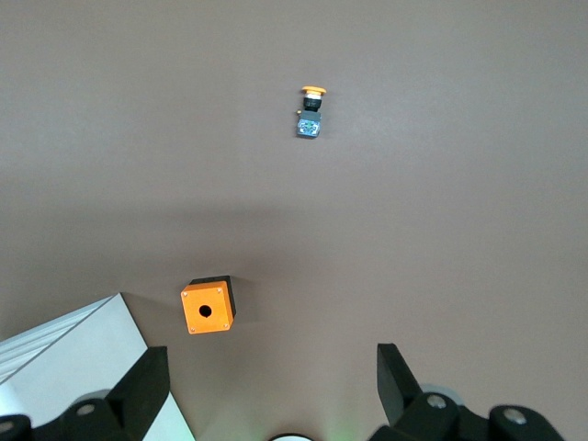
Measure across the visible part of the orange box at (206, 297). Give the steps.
Actual size: about 8.9 cm
Endpoints: (204, 279), (212, 330)
Size in the image = sqrt((212 - 204)^2 + (330 - 279)^2) = 52 px
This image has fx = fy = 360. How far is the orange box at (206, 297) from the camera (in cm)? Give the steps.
Distance = focal length * actual size / size in the image = 360 * 8.9 / 52 = 61.6 cm
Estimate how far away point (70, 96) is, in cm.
59.6
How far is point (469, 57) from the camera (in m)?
0.569
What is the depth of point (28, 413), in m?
0.391
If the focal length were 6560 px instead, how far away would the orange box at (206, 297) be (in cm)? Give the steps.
Distance = focal length * actual size / size in the image = 6560 * 8.9 / 52 = 1122.8 cm
